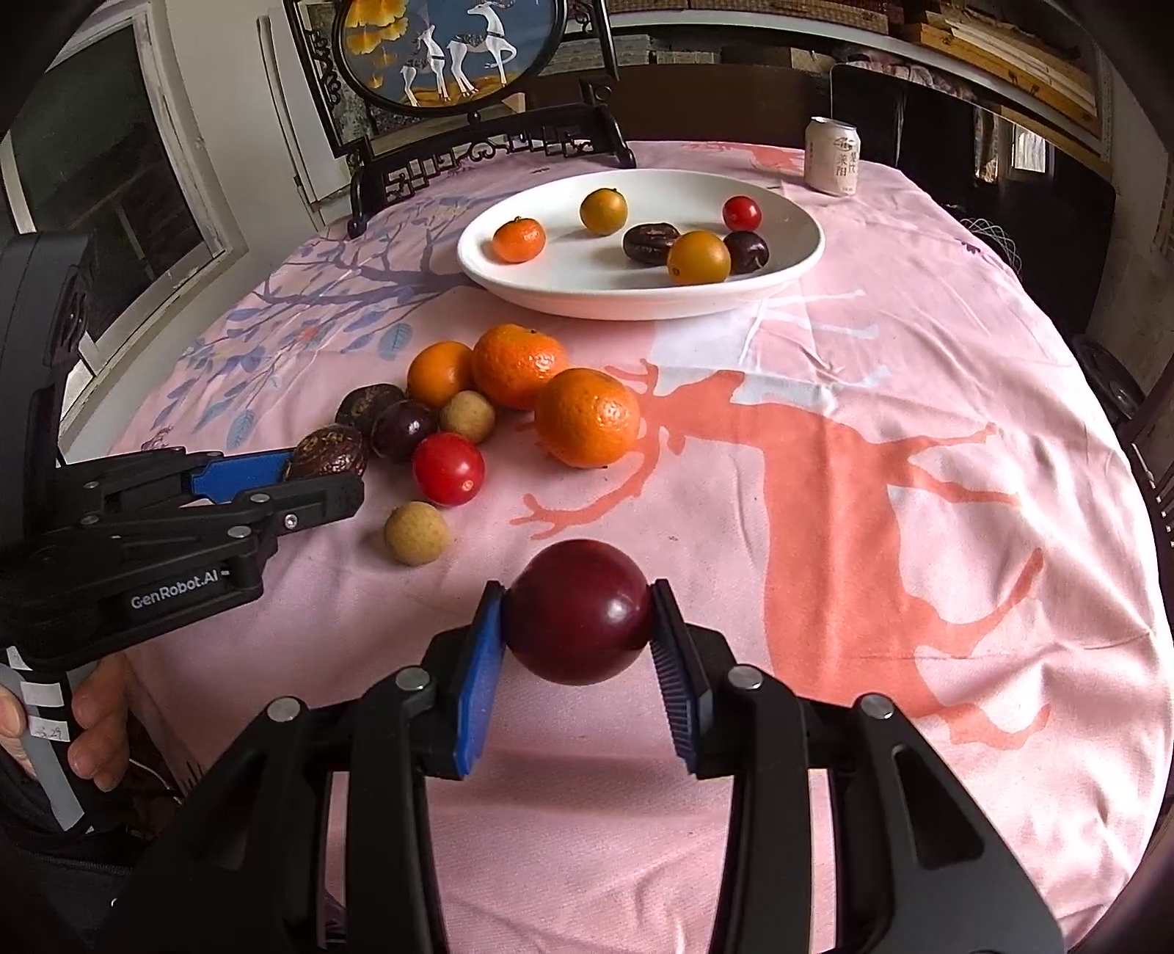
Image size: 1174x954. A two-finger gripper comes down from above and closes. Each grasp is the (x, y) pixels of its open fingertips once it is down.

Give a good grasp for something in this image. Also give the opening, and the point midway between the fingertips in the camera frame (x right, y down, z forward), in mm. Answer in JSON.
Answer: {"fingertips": [[524, 428], [662, 442]], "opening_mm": 59, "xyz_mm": [4, -18, 182]}

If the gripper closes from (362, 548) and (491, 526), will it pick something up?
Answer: Yes

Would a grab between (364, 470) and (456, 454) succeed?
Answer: No

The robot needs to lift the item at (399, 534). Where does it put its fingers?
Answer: [[362, 532], [497, 552]]

